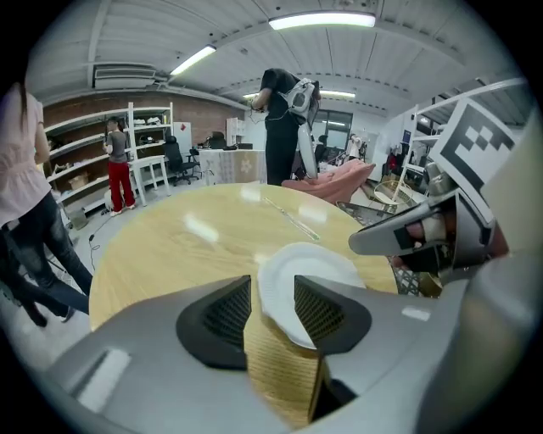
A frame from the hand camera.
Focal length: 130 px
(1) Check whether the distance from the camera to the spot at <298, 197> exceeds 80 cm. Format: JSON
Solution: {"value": false}
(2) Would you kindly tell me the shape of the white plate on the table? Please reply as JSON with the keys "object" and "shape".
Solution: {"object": "white plate", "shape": "round"}
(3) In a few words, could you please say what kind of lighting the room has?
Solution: Bright overhead strip lights
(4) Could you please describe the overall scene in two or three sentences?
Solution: A gripper with dark, ridged fingertips is held over a light wooden table in a large indoor workspace. Several people are standing around the room, including one wearing a backpack. Shelving, an office chair and a pink upholstered seat can be seen in the background.
